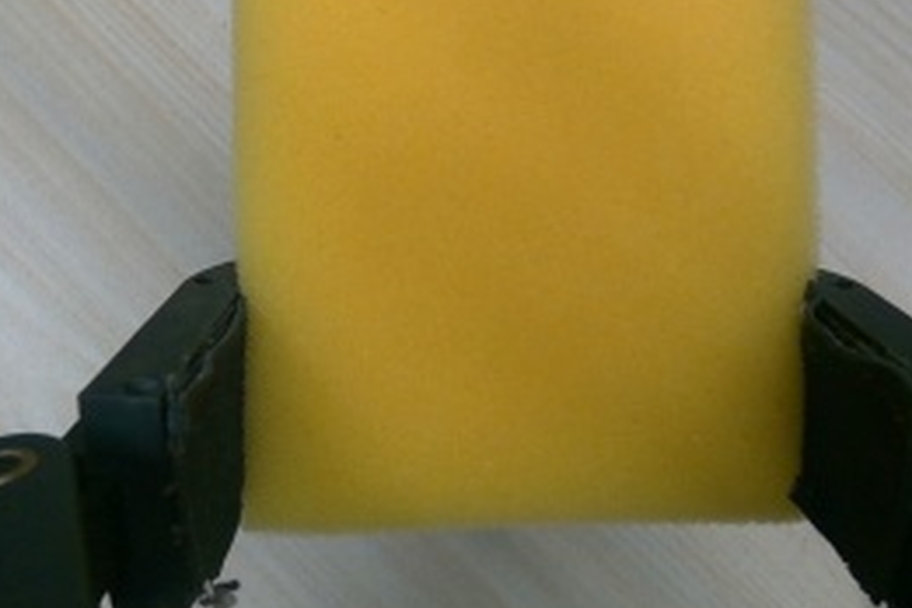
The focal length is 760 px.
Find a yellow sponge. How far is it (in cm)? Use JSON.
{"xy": [525, 61], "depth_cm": 8.8}
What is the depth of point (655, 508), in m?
0.089
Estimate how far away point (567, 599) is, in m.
0.186
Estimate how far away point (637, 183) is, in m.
0.088
